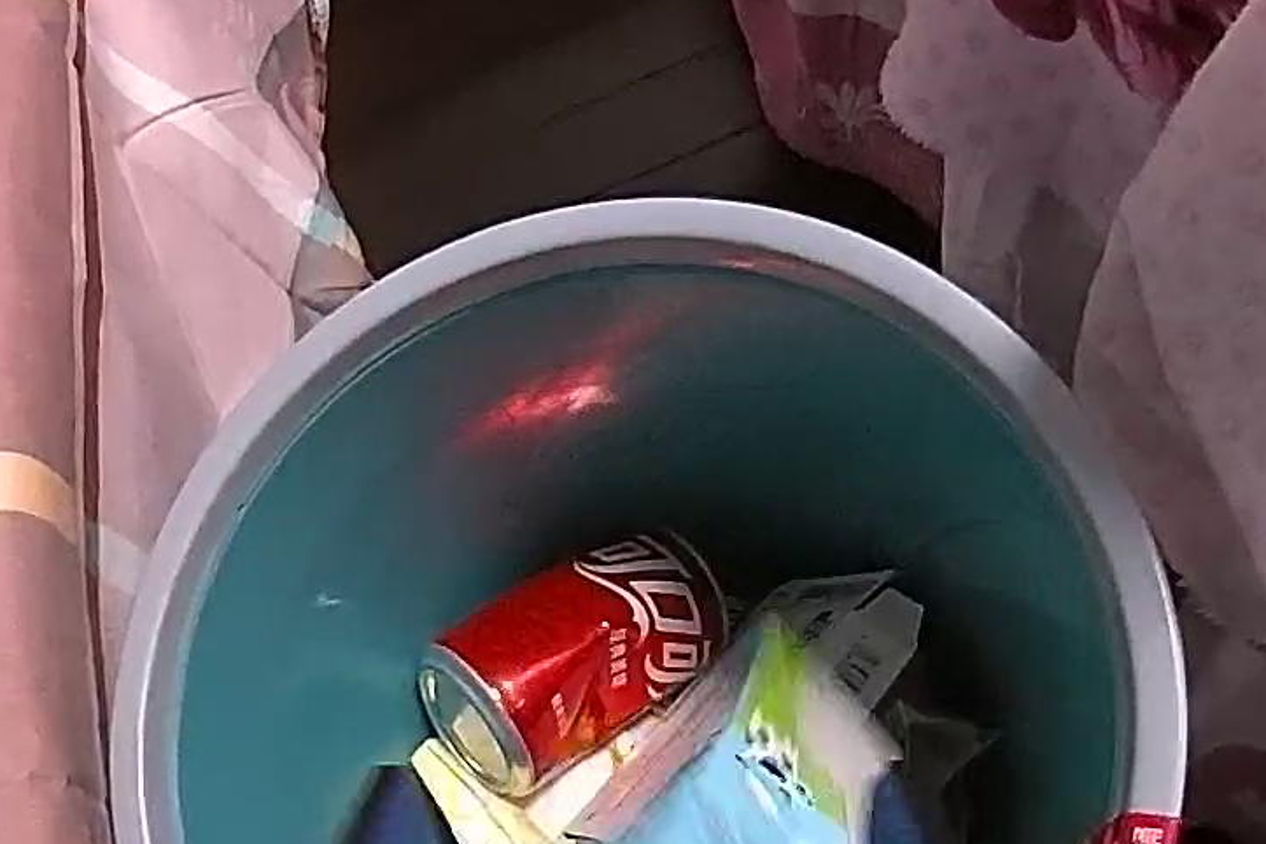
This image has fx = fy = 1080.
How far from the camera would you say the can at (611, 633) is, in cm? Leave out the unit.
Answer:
33.9
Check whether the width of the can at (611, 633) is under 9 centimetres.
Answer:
yep
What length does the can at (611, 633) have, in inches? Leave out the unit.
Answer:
4.0
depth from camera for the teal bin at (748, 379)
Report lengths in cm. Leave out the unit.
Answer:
28.2
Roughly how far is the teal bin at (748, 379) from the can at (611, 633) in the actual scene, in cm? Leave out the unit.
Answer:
10.0
